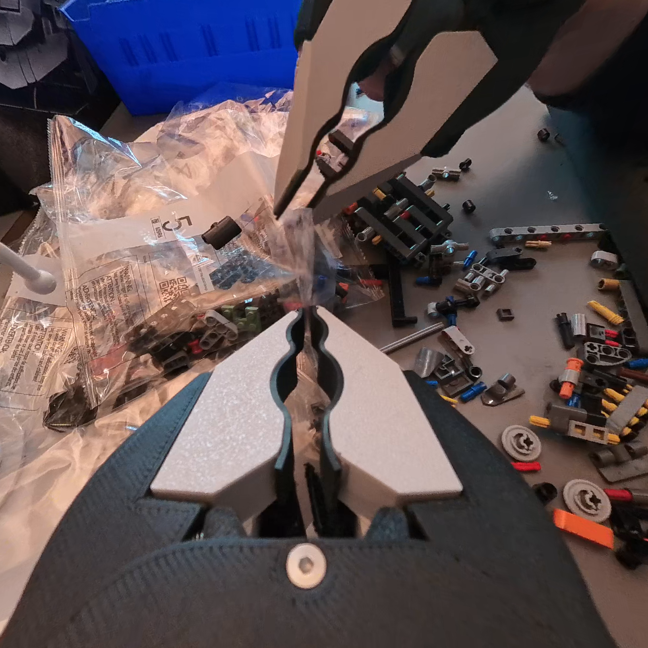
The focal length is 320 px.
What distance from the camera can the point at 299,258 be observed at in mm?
141

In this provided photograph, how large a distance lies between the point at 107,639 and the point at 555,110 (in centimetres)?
45.2

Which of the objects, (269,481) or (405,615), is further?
(269,481)

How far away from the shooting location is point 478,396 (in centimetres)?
19.3

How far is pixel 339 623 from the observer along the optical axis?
0.041 meters

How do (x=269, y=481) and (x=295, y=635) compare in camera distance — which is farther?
(x=269, y=481)

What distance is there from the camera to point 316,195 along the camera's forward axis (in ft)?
0.490

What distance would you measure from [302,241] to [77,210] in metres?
0.190

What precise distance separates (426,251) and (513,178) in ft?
0.391

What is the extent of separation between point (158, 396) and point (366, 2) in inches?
7.84

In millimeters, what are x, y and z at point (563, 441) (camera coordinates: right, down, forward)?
(129, 64, 176)

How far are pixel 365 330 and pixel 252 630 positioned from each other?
0.190 meters

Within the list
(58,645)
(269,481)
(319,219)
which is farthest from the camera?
(319,219)

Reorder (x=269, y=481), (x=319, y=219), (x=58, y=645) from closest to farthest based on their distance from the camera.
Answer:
(x=58, y=645), (x=269, y=481), (x=319, y=219)

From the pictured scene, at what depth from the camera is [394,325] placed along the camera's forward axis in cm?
21.9

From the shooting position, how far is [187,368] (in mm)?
190

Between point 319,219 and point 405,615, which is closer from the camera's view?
point 405,615

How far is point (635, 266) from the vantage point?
217mm

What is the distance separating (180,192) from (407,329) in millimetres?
205

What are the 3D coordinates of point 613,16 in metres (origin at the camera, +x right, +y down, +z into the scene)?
(0.162, -0.172, 0.200)

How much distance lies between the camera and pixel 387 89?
0.566 feet

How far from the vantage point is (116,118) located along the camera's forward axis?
0.418 metres

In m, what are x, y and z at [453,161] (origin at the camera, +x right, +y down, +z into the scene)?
(0.119, -0.150, 0.315)
